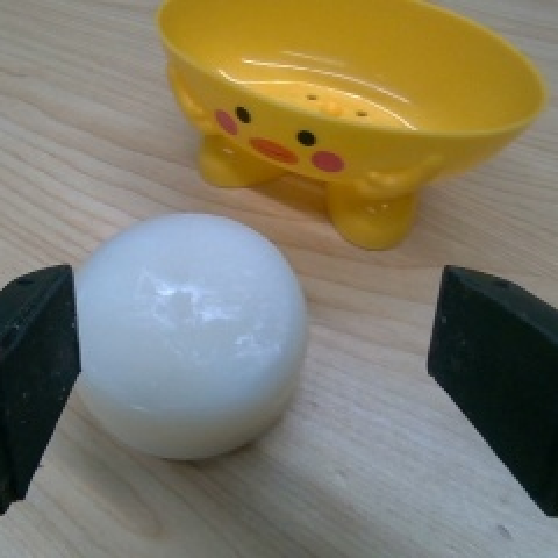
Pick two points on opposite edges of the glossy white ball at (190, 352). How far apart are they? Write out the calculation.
Actual size ≈ 6.5 cm
Opposite edges: (190, 215), (190, 459)
Size in pixels = 459 - 215 = 244 px
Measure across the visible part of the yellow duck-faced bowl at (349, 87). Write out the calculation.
Actual size ≈ 9.8 cm
Opposite edges: (194, 125), (526, 125)
Size in pixels = 526 - 194 = 332 px
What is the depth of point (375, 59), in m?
0.187
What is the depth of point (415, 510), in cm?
13.1
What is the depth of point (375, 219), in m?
0.174
